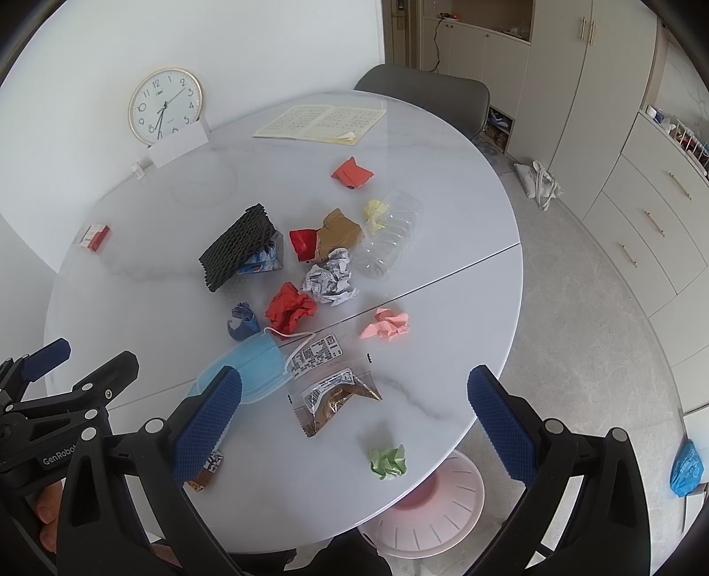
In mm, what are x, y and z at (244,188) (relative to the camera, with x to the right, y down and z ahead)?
(-224, -211, 500)

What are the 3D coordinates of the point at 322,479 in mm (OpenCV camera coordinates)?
(-34, 206, 249)

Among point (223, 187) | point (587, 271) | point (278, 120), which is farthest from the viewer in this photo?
point (587, 271)

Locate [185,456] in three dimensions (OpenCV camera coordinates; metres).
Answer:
(-0.051, 0.050, 0.061)

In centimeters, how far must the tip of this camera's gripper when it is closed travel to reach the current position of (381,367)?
19.0

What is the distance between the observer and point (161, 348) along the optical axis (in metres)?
0.34

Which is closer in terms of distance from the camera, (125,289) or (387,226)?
(387,226)

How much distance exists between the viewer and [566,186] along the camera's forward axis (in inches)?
51.01

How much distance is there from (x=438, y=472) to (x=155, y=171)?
47.98 inches

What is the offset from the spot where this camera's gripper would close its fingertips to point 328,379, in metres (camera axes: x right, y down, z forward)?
(-0.027, 0.052, 0.139)

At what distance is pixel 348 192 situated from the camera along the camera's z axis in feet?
1.51

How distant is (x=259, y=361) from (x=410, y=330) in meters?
0.18

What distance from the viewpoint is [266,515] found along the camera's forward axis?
0.23 meters

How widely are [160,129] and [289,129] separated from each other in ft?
1.43

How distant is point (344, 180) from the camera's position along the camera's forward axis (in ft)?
1.49

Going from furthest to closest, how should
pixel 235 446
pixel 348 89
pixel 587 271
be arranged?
pixel 587 271 > pixel 348 89 > pixel 235 446

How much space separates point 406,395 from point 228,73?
94.6 centimetres

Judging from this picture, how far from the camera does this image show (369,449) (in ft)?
0.86

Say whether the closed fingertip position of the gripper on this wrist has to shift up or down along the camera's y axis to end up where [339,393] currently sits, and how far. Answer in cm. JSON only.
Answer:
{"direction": "down", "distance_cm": 7.0}

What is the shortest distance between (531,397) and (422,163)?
1024 mm

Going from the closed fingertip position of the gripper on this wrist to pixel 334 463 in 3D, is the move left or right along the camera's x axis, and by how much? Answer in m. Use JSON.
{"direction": "left", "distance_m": 0.022}

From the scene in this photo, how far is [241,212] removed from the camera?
463 mm

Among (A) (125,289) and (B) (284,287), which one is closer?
(B) (284,287)

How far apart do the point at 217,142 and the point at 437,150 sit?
609 mm

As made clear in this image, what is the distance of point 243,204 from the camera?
18.69 inches

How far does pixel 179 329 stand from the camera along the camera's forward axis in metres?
0.35

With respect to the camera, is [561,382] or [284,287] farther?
[561,382]
